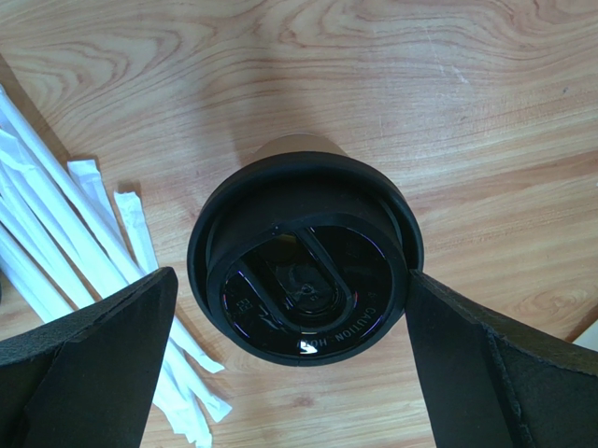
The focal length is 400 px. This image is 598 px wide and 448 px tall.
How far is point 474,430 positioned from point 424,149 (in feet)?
0.54

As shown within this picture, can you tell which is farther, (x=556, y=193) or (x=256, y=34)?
(x=556, y=193)

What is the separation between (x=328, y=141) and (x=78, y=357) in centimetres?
17.1

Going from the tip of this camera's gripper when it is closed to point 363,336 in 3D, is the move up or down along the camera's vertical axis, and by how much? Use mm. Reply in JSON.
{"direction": "down", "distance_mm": 21}

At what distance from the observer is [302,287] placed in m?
0.14

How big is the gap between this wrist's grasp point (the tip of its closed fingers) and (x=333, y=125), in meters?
0.10

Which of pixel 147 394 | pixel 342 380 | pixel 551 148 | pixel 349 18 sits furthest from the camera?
pixel 342 380

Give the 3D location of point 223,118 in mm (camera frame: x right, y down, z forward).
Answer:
(-40, -57, 216)

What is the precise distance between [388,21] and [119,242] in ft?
0.63

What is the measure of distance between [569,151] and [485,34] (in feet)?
0.28

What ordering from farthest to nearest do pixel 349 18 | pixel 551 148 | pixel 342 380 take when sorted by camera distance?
pixel 342 380 → pixel 551 148 → pixel 349 18

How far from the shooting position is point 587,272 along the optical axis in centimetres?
26.9

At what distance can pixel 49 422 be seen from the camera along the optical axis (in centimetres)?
7.1

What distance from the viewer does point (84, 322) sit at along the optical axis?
0.09 m

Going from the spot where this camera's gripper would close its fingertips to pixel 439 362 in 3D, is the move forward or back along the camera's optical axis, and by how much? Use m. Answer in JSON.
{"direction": "back", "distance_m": 0.037}

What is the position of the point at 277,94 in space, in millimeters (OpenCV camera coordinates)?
(-11, -68, 212)

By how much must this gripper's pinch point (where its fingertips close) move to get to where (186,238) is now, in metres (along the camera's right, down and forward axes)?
(-0.066, -0.011, 0.098)

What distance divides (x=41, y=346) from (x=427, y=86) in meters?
0.20

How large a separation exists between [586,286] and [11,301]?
38.7 centimetres

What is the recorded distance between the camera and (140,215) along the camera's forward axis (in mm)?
237

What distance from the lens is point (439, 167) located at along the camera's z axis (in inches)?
9.16

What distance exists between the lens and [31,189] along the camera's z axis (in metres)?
0.23

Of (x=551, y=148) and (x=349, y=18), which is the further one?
(x=551, y=148)

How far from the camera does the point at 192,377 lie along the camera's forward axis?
11.30 inches

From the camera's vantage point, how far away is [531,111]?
22.0 centimetres

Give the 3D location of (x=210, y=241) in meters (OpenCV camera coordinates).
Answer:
(-0.031, 0.006, 0.140)

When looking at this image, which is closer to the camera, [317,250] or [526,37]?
[317,250]
